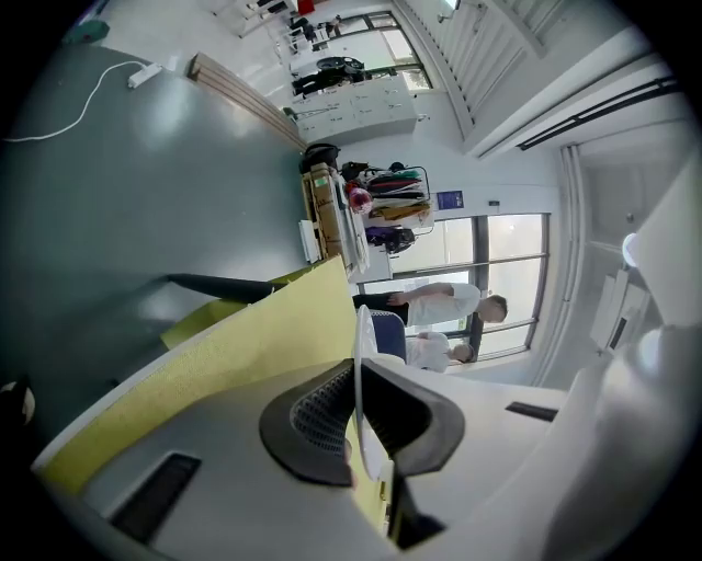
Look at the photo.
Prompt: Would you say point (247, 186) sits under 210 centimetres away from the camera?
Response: yes

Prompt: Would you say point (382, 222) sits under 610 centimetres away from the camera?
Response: yes

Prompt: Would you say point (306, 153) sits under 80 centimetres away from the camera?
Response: no

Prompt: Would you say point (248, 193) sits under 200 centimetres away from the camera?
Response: yes

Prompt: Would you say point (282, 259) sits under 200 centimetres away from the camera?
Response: yes

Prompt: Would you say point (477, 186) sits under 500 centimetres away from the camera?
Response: yes

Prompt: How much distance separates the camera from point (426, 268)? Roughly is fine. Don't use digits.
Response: three hundred thirteen centimetres

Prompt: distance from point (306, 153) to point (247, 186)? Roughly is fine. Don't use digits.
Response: one hundred twelve centimetres

